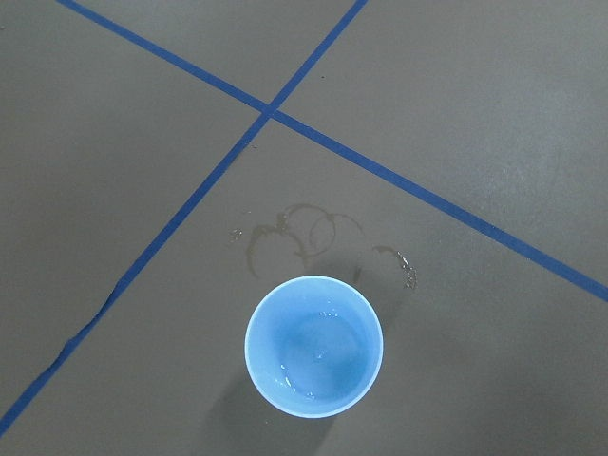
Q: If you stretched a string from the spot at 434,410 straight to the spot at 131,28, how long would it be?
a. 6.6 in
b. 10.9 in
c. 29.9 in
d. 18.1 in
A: d.
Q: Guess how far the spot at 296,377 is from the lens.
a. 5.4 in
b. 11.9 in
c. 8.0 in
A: b.
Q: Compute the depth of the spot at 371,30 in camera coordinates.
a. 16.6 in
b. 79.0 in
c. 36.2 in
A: a.
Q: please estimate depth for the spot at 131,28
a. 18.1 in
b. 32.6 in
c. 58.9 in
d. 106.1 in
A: a.
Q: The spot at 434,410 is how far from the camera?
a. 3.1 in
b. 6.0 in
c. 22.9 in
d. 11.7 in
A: d.
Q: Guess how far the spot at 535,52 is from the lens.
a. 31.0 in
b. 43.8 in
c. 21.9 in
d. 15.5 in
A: d.
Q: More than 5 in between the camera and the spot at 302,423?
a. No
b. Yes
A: b.
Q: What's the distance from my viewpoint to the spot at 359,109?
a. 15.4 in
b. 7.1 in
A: a.
